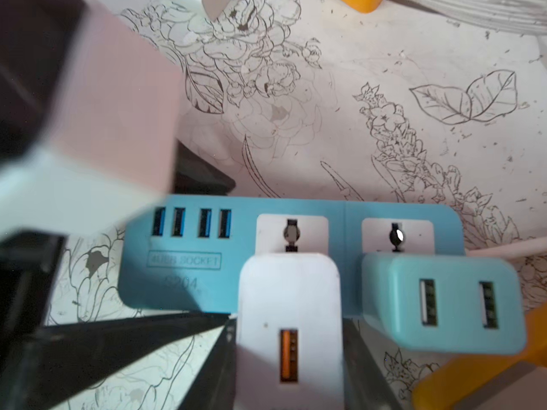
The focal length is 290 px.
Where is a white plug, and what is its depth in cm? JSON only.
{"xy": [288, 324], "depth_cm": 7.5}
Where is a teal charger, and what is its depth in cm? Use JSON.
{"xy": [442, 303], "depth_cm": 8.0}
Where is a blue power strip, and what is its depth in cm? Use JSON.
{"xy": [191, 242], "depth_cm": 11.3}
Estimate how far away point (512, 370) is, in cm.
11.9
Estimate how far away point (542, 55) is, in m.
0.188
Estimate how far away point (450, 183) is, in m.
0.175
